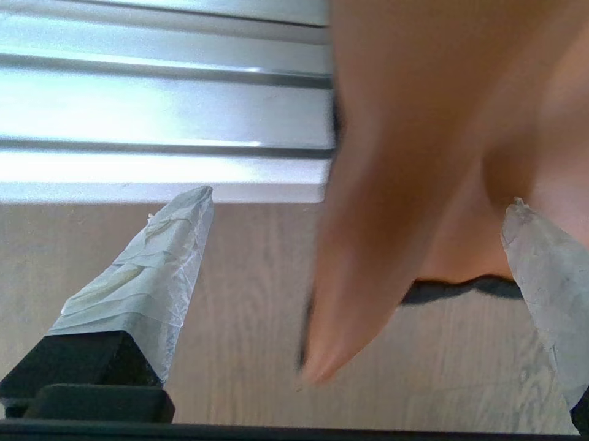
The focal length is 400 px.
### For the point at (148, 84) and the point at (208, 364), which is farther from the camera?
The point at (208, 364)

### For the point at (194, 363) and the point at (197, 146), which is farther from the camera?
The point at (194, 363)

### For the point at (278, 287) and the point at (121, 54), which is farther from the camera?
The point at (278, 287)

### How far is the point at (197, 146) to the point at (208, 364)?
198 mm

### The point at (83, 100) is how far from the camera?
235 mm

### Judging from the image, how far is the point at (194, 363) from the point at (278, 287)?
97 mm

